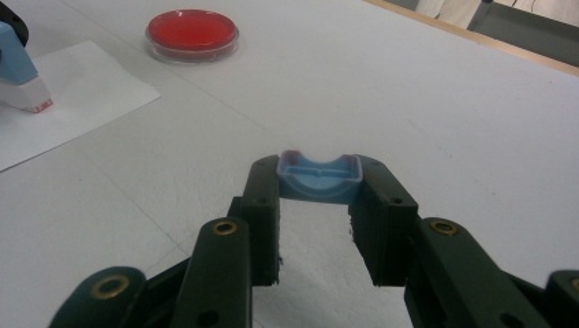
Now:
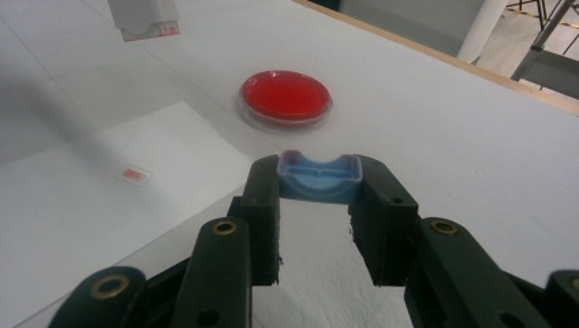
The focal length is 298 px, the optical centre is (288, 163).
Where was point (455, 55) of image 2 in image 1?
[413, 8]
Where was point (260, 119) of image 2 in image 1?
[165, 52]
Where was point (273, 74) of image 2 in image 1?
[179, 13]
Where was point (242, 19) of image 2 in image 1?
out of view
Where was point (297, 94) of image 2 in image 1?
[204, 29]
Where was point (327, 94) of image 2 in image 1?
[232, 26]
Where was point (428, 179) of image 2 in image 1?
[322, 96]
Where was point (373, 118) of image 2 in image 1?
[282, 49]
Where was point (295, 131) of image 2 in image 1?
[202, 63]
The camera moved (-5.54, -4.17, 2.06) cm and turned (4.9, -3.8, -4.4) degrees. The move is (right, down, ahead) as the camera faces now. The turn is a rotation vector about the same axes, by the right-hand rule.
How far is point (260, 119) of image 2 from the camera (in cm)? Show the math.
In image 1: (165, 52)
Lens distortion: small
Corrected for the turn = (165, 52) rotated by (-4.9, 3.8, 4.4) degrees = (198, 75)
Parallax in x = 198 - 260 = -62 px
Pixels from centre = 198 - 288 = -90 px
Depth = (focal length × move right - pixels from centre × move ahead) / parallax = (298 × (-5.54) - (-90) × 2.06) / (-62) = (-1650.92 - (-185.4)) / (-62) = -1465.52 / (-62) = 23.6 cm
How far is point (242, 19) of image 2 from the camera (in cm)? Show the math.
In image 1: out of view, so can't triangulate
Depth by eye ≈ 41.0 cm
